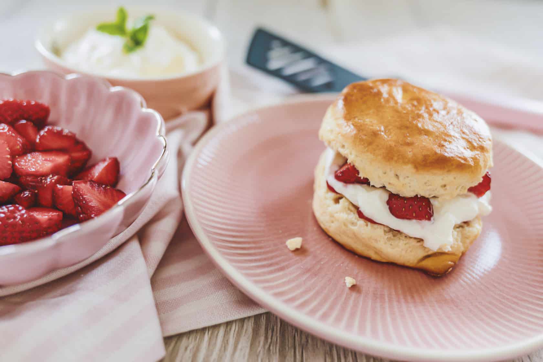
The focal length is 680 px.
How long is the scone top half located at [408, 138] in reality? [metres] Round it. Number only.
0.07
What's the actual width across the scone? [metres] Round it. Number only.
0.07
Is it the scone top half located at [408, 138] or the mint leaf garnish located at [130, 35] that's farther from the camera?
mint leaf garnish
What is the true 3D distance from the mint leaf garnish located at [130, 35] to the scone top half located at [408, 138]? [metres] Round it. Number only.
0.16
